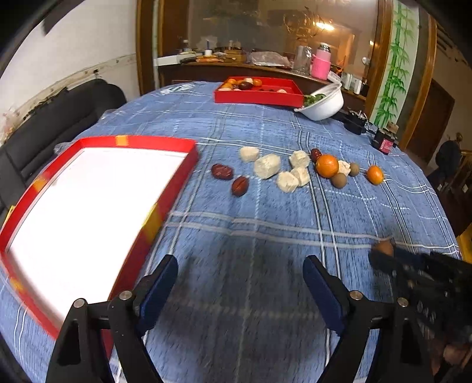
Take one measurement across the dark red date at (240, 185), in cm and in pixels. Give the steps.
Actual span ≈ 2.5 cm
Edge pixels: (235, 196), (245, 176)
Span in the image = sqrt((245 - 235)^2 + (196 - 176)^2) = 22 px
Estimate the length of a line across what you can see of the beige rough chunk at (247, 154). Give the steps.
Actual span ≈ 2.6 cm
Edge pixels: (239, 154), (258, 154)
Span in the image = 258 - 239 = 19 px
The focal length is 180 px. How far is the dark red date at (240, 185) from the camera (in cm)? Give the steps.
Distance = focal length * actual span / span in the image = 180 * 2.5 / 22 = 20.5 cm
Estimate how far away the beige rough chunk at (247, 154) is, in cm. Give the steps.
Distance = focal length * actual span / span in the image = 180 * 2.6 / 19 = 24.6 cm
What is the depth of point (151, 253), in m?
0.146
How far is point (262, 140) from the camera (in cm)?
28.8
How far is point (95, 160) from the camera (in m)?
0.227
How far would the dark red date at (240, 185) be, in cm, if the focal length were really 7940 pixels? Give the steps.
Distance = focal length * actual span / span in the image = 7940 * 2.5 / 22 = 902.3 cm
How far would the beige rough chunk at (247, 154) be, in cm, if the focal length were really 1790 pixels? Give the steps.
Distance = focal length * actual span / span in the image = 1790 * 2.6 / 19 = 244.9 cm
